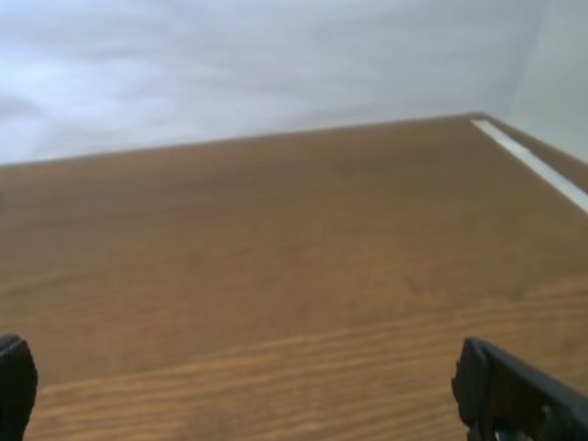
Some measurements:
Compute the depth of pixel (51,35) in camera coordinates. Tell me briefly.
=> 48.9 centimetres.
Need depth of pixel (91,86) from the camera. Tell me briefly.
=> Somewhere near 53.3 centimetres.
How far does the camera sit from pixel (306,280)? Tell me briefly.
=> 38.1 centimetres, roughly.
